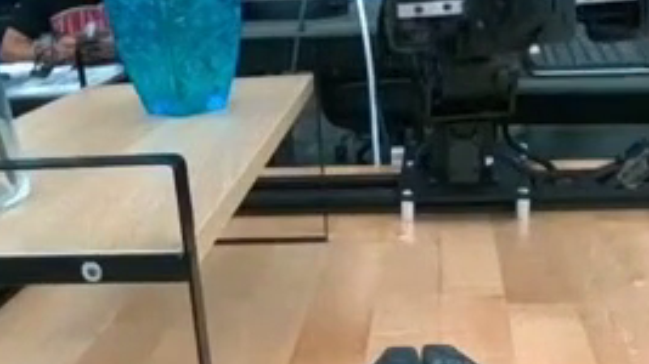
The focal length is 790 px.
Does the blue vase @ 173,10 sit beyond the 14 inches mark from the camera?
yes
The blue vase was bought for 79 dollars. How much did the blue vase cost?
79 dollars
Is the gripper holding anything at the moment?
No, the gripper doesn't appear to be holding anything.
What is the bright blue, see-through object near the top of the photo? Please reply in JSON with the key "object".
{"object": "vase"}
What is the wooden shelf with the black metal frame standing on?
It is standing on a wooden surface made of light brown planks.
